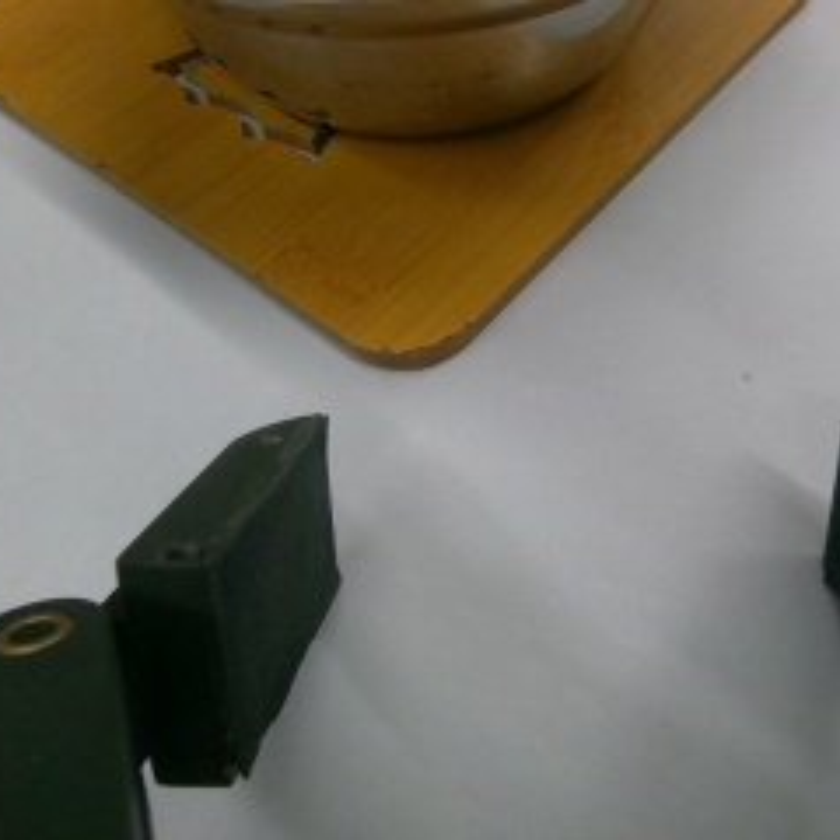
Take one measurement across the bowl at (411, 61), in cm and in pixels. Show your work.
Actual span ≈ 7.0 cm
Opposite edges: (225, 68), (607, 68)
Span in pixels = 607 - 225 = 382 px
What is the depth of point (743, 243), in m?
0.134
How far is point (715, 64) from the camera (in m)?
0.153
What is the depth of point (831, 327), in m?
0.125
